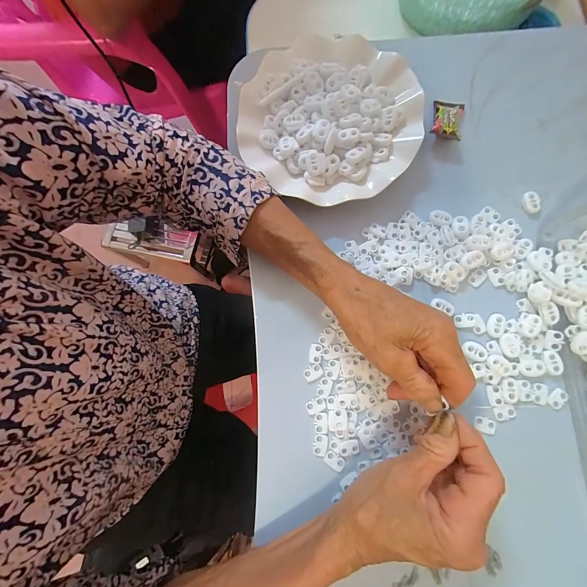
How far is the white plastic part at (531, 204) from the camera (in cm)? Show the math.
Endpoints: (531, 191), (531, 214)
Actual size ≈ 2.3 cm
Apparent size = 214 - 191 = 23 px
Focal length ≈ 280 px
Distance = focal length · actual size / apparent size = 280 · 2.3 / 23 = 28.0 cm
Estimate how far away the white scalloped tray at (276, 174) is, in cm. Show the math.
Endpoints: (237, 120), (423, 120)
Actual size ≈ 19.0 cm
Apparent size = 423 - 237 = 186 px
Distance = focal length · actual size / apparent size = 280 · 19.0 / 186 = 28.6 cm
